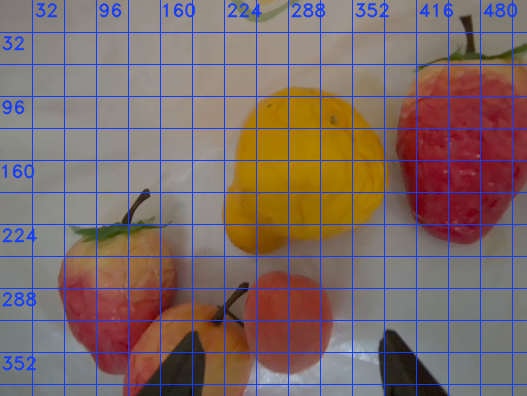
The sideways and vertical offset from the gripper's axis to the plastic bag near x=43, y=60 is 22.2 cm to the left and 5.8 cm up.
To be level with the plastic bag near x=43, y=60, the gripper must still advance 22.6 cm.
